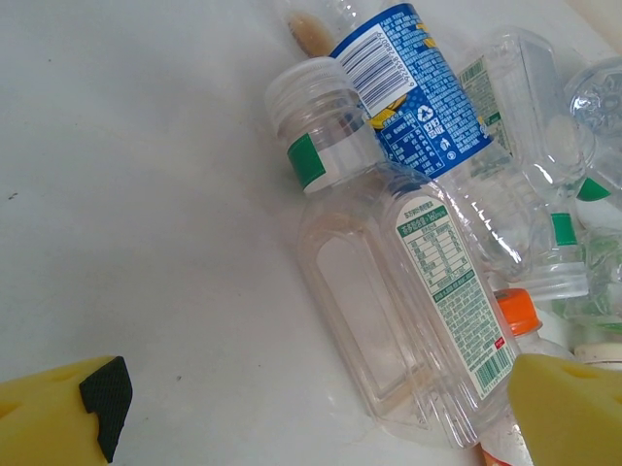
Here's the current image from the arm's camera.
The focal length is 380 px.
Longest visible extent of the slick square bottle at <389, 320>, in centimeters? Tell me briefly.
Taking its longest dimension, the slick square bottle at <389, 320> measures about 16.0 cm.

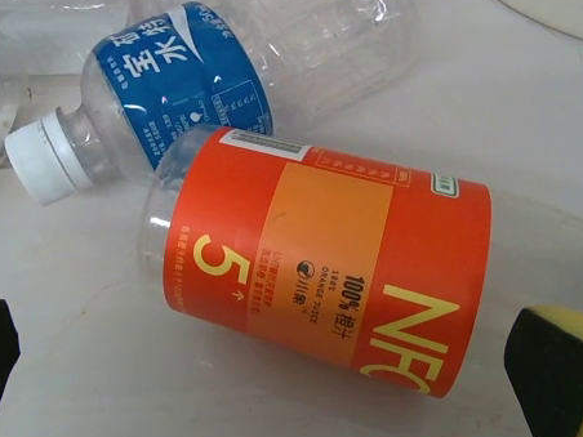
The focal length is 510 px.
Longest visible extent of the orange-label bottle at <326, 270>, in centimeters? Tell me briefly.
Taking its longest dimension, the orange-label bottle at <326, 270> measures about 7.4 cm.

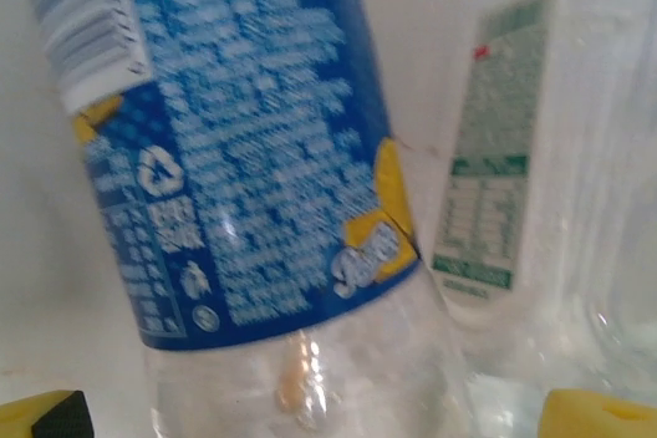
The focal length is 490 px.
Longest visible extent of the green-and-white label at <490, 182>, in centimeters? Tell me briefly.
Taking its longest dimension, the green-and-white label at <490, 182> measures about 7.2 cm.

